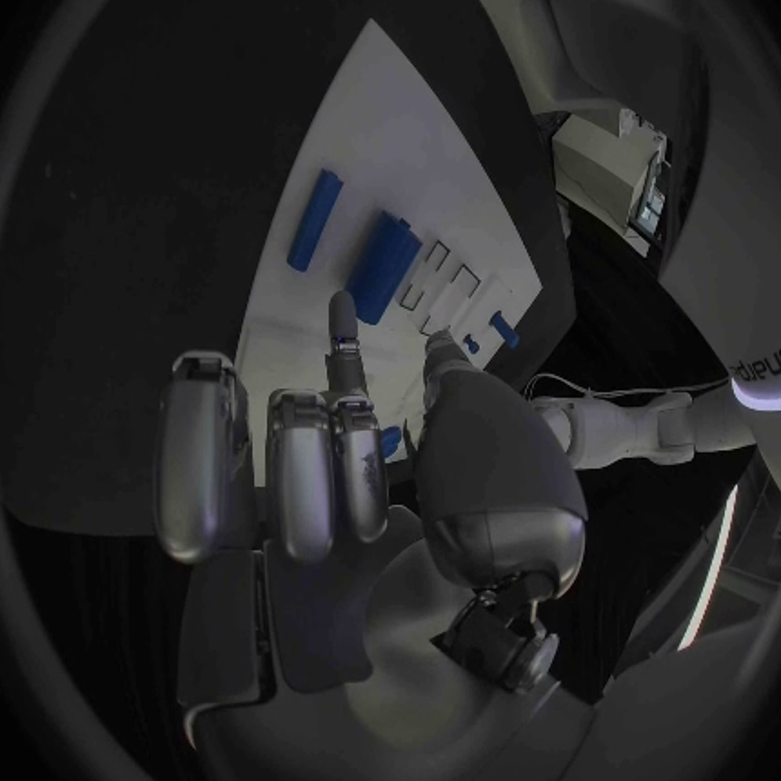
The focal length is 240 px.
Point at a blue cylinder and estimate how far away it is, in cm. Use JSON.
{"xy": [389, 251], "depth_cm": 15.0}
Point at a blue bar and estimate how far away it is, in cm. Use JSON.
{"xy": [326, 191], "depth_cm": 12.1}
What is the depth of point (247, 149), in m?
0.100
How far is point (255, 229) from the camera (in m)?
0.128
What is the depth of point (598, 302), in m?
1.023
